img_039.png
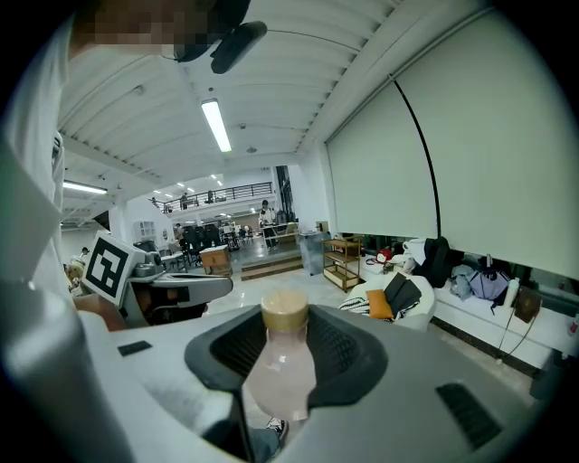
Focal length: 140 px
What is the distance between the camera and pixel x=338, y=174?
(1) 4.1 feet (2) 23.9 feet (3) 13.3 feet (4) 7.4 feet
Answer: 4
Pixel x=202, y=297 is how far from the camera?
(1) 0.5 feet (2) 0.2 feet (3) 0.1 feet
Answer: 1
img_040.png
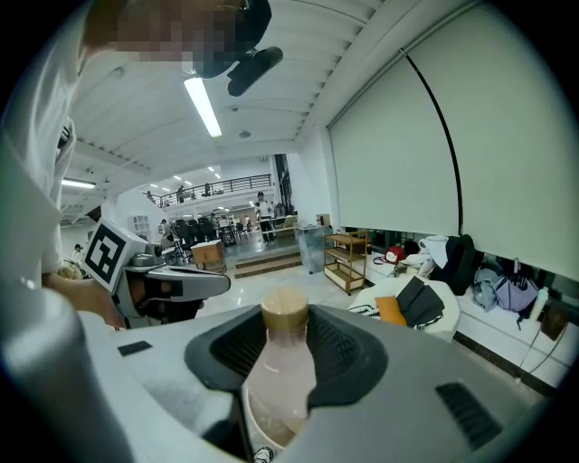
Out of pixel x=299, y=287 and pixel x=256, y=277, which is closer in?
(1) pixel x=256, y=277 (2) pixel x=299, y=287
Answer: 2
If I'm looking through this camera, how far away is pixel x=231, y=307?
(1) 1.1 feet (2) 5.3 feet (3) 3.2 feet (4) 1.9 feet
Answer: 2
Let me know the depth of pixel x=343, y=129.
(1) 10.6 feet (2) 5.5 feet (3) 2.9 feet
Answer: 2
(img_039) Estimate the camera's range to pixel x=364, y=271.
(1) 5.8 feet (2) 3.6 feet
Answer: 1
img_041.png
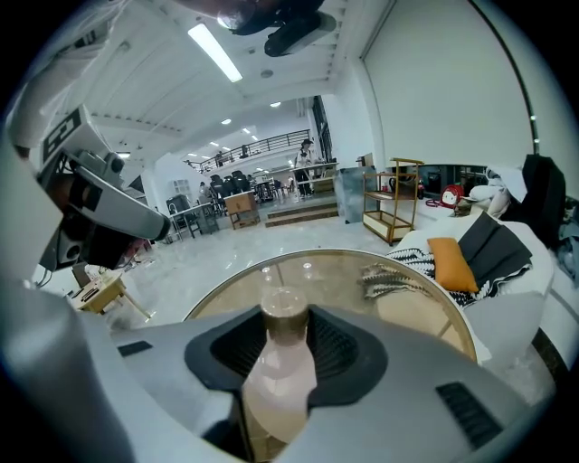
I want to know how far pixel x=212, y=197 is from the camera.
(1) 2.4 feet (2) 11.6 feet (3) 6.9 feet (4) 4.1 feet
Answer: 2
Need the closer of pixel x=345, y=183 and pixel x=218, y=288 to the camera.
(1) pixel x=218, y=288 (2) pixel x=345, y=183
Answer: 1
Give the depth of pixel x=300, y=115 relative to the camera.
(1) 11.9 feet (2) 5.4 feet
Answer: 1
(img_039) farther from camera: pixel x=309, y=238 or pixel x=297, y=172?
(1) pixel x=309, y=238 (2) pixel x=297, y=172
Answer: 2
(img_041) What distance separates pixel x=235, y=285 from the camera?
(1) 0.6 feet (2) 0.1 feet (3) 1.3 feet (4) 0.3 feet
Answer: 3
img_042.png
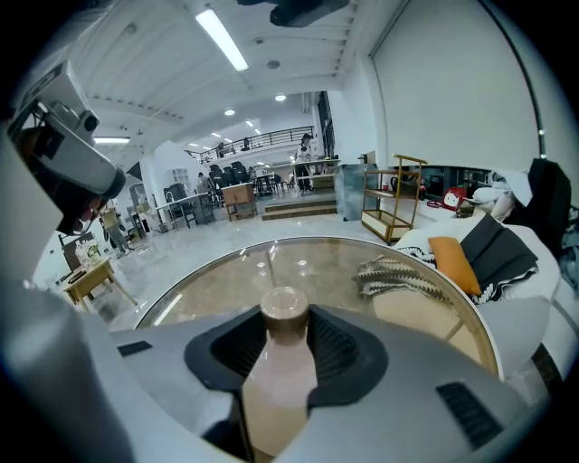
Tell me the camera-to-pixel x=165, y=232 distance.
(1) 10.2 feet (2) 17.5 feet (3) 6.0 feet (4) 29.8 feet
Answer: 1
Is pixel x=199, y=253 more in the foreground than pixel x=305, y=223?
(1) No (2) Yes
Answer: 2
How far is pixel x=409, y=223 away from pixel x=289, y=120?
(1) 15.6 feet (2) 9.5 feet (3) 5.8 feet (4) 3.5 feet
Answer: 1
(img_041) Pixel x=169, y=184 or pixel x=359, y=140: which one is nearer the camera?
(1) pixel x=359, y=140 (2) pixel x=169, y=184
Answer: 1
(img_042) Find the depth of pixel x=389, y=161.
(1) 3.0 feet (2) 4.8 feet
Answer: 2
